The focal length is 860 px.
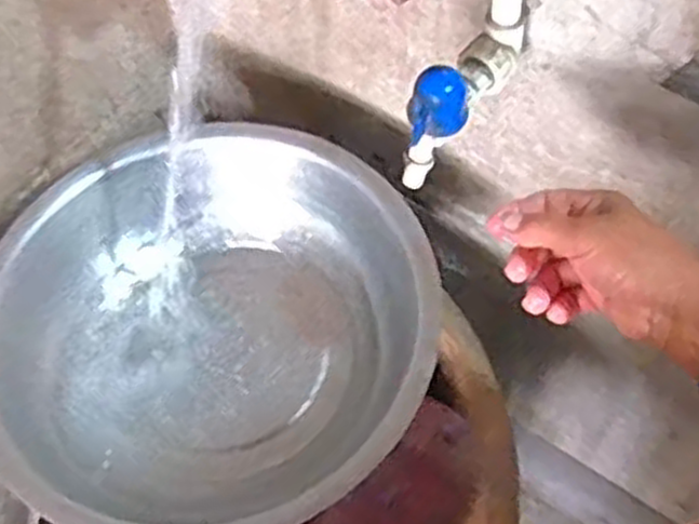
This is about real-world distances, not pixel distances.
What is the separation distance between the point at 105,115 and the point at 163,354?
31.2cm

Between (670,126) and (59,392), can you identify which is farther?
(59,392)

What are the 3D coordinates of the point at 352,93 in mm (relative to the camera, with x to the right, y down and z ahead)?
(5, -166, 851)

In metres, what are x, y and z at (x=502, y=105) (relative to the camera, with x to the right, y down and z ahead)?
(0.131, -0.132, 0.717)

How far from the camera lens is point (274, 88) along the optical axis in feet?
3.121

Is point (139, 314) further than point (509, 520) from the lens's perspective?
Yes

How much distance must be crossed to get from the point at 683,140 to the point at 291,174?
358 millimetres

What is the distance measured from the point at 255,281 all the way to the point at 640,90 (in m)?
0.401

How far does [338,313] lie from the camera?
804 millimetres

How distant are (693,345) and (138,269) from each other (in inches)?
21.64

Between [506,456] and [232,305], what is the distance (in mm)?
289

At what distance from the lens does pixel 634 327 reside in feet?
1.571

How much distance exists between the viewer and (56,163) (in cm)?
93.2

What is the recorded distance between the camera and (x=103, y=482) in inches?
28.93

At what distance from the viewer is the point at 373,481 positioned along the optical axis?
749 mm

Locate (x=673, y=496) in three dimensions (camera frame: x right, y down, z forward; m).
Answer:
(0.428, 0.309, 1.100)

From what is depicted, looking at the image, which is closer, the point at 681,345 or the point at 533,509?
the point at 681,345

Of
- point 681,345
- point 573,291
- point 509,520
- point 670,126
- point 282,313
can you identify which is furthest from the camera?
point 282,313

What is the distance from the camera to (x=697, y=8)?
52.1 cm

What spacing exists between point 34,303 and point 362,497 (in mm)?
330

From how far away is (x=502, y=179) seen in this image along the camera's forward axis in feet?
2.612

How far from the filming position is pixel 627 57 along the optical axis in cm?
58.8

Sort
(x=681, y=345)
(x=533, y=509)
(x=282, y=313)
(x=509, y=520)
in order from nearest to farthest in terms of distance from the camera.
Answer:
1. (x=681, y=345)
2. (x=509, y=520)
3. (x=282, y=313)
4. (x=533, y=509)
